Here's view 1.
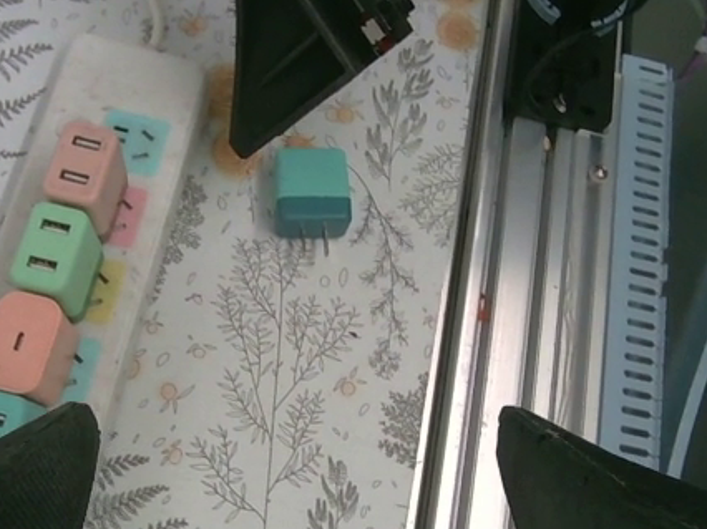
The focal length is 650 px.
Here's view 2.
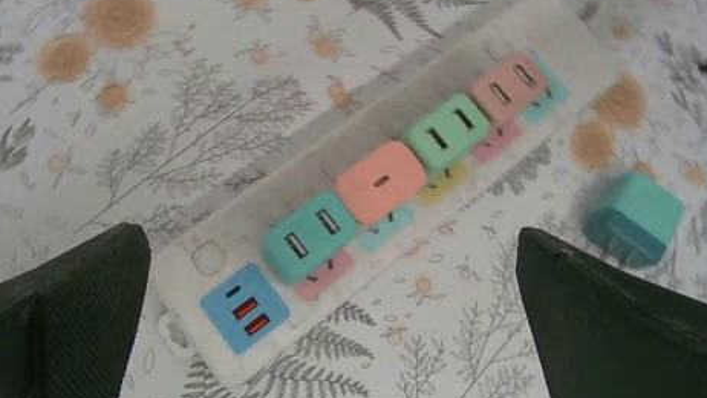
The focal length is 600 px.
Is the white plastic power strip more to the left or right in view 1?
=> Left
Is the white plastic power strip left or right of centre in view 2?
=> Right
